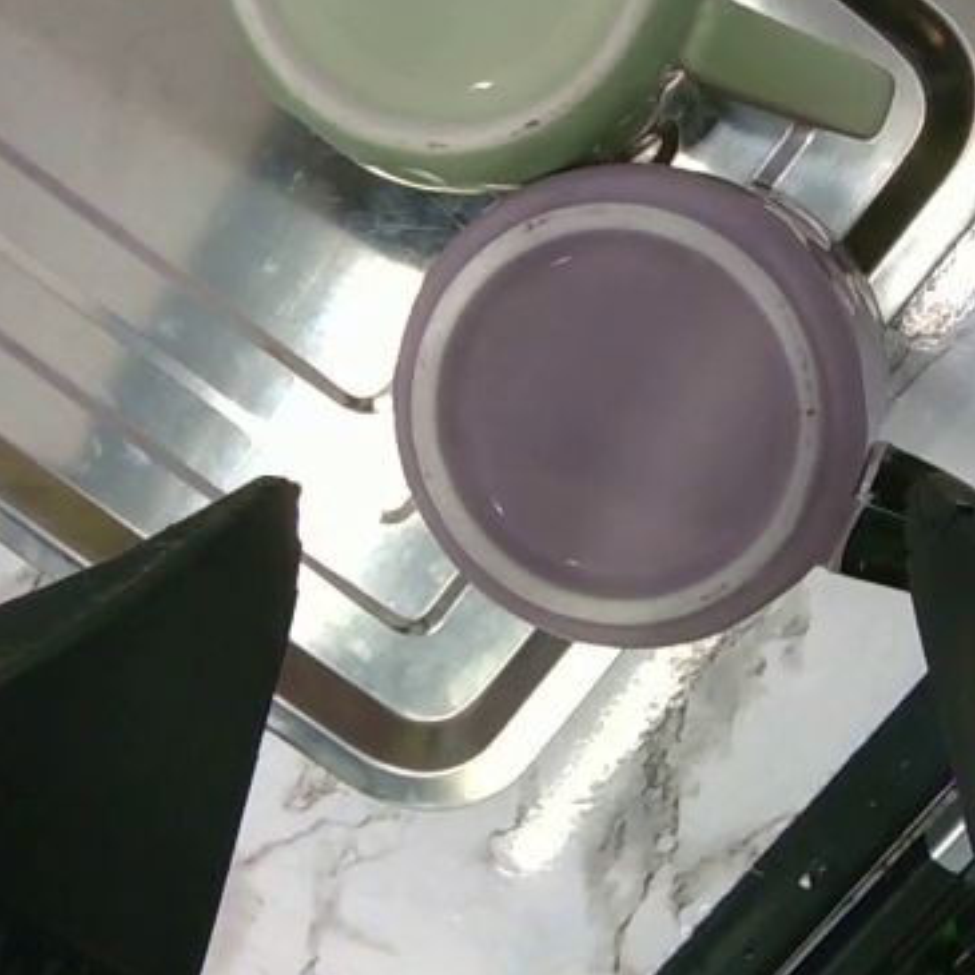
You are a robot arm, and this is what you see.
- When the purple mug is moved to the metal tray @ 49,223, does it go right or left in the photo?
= left
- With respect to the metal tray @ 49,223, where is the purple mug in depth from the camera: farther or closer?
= closer
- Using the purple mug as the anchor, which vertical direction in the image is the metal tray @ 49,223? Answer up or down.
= up
